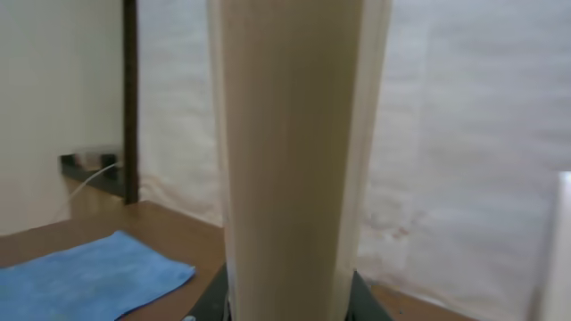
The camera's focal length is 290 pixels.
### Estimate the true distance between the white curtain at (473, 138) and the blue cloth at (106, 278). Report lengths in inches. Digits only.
26

